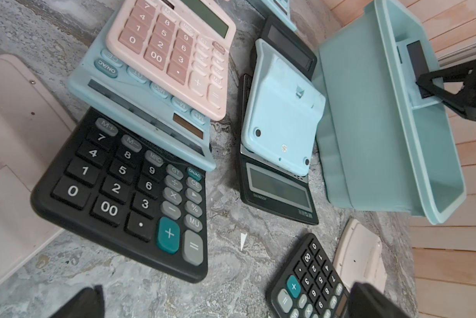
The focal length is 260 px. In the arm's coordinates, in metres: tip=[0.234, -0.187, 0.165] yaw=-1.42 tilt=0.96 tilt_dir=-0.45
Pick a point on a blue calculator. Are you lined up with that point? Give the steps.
Blue calculator: pixel (105, 82)
Spot straight below the gripper: (141, 267)
Gap right in the picture: about -0.028 m
Gap up in the picture: about 0.117 m
Picture right, in the arm's axes = (cos(yaw), sin(yaw)) = (cos(-1.42), sin(-1.42)) = (0.150, -0.989)
Picture up, in the arm's axes = (-sin(yaw), cos(yaw)) = (0.989, 0.150)
Move = gap right * picture right + gap up * picture up = -0.028 * (0.150, -0.989) + 0.117 * (0.989, 0.150) = (0.112, 0.045) m
Goal = tip + move = (0.234, -0.187) + (0.112, 0.045) = (0.346, -0.142) m
Distance to move = sqrt(0.112^2 + 0.045^2) = 0.121 m
Lined up (within 0.02 m)? 0.121 >= 0.02, so no
